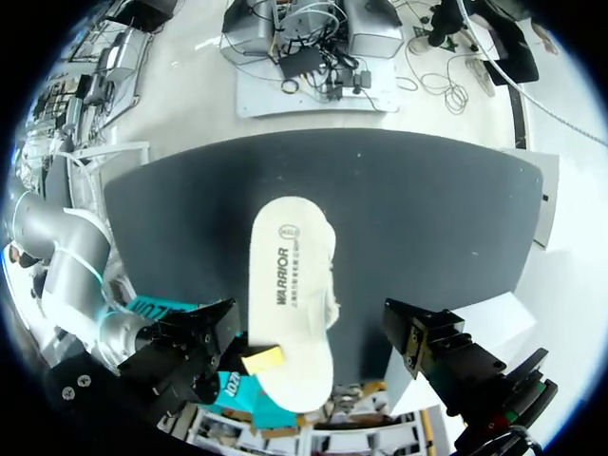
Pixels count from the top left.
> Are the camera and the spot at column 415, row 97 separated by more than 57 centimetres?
Yes
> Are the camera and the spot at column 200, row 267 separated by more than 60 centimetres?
No
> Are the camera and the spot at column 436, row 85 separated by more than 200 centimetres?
No
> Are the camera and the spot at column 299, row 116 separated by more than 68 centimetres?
Yes
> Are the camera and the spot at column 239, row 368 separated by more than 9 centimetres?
Yes
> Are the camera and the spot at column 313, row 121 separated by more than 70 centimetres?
Yes
